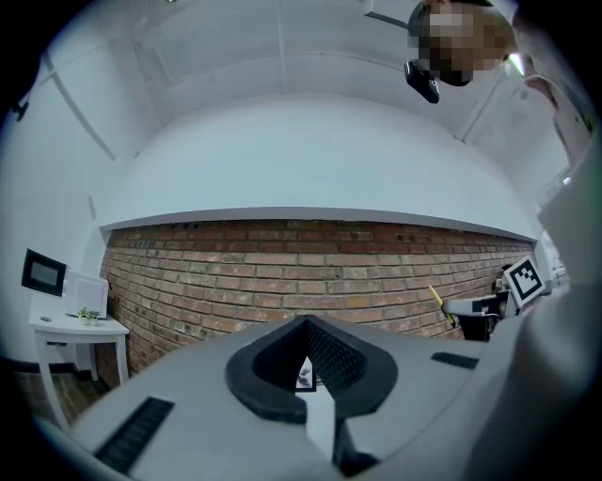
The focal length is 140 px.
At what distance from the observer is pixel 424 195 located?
56.2 centimetres

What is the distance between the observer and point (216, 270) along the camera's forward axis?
0.586 metres

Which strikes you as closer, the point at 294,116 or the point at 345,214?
the point at 345,214

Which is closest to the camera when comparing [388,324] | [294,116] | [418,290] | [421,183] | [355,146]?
[388,324]

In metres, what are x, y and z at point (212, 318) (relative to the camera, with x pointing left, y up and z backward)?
(0.387, -0.326, -0.502)

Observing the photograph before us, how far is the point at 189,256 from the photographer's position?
61.0 cm

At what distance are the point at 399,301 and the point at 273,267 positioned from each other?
568 mm

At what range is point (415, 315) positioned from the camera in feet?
1.601

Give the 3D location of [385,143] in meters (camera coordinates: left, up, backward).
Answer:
(-0.521, 0.628, -0.714)

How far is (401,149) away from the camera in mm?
695

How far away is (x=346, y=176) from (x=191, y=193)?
0.765 meters

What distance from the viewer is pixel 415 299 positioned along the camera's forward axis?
0.515 metres

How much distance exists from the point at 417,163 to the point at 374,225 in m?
0.514

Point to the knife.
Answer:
(436, 297)

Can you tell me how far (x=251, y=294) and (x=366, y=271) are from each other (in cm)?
49.5

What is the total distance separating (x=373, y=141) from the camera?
0.716 meters

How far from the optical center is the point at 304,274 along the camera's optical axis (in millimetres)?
576

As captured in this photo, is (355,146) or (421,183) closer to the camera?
(421,183)
